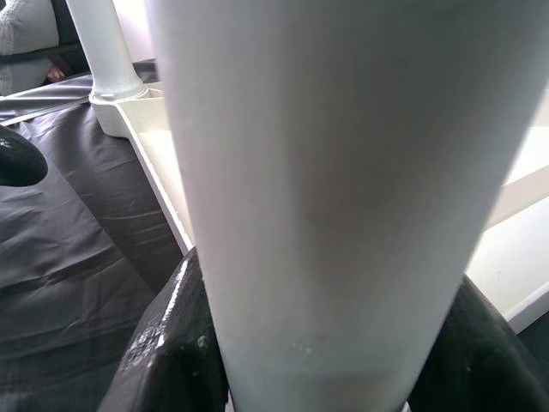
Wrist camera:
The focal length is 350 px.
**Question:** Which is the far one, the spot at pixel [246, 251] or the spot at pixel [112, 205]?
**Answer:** the spot at pixel [112, 205]

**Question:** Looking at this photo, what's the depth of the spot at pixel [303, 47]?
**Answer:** about 3.8 cm

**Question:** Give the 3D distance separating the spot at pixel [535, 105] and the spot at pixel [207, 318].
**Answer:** about 5.9 cm

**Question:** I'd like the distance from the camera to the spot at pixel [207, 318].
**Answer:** about 6.0 cm

